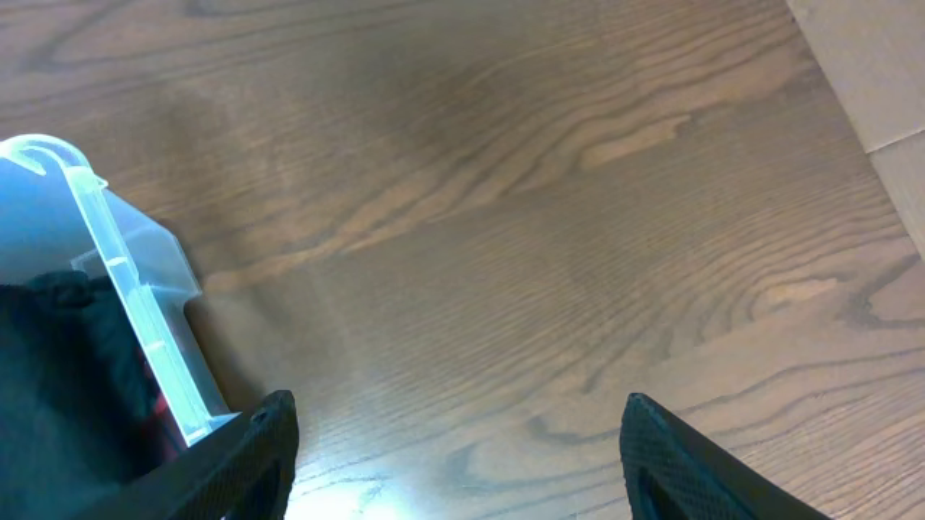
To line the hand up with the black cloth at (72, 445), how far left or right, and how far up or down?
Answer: 21.5 cm left; 13.1 cm down.
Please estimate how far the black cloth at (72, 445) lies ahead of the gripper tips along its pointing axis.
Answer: 11.8 cm.
